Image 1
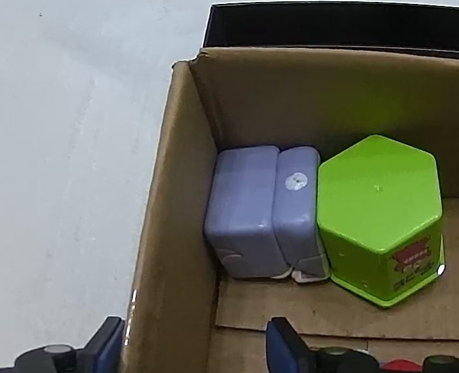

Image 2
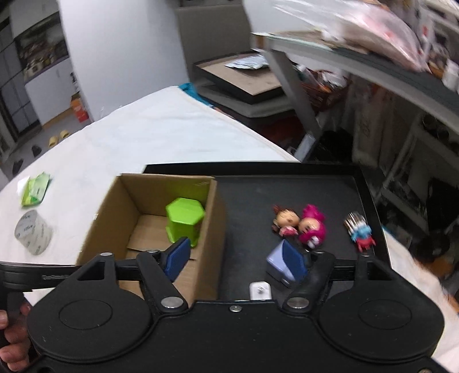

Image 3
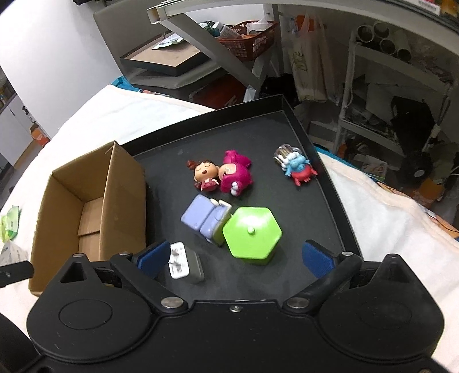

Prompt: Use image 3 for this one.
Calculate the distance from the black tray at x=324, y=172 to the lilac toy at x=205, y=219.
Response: Somewhere around 15 centimeters.

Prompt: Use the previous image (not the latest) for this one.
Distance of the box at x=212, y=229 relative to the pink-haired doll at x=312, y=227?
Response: 14 centimeters or so.

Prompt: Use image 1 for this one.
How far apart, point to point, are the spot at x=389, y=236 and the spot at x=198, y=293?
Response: Somewhere around 7 centimeters.

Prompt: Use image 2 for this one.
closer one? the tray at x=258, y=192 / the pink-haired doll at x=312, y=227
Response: the pink-haired doll

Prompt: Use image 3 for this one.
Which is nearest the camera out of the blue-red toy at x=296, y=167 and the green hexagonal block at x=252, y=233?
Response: The green hexagonal block, it seems.

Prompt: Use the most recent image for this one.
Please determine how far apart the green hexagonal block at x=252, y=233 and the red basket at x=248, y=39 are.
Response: 52 centimeters

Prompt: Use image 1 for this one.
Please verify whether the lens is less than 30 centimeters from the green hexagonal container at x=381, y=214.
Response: Yes.

